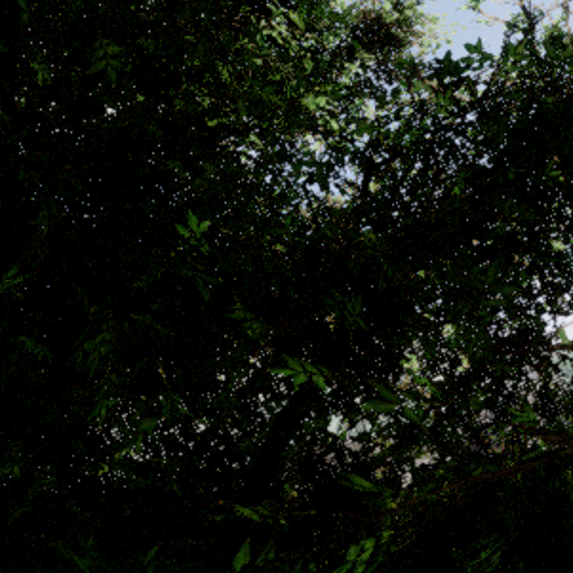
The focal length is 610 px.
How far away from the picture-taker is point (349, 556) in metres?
1.14

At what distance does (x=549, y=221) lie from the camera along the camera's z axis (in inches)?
133

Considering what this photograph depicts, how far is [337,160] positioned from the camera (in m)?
2.65

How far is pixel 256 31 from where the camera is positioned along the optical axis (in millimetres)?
2146

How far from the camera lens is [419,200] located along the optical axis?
2.38 meters
